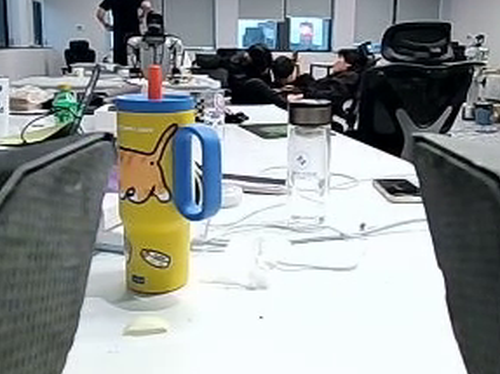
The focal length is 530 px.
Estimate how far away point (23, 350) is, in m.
0.068
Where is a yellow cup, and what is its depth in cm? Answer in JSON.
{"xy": [159, 206], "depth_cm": 54.5}
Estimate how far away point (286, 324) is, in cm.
50.4
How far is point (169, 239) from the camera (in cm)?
55.6
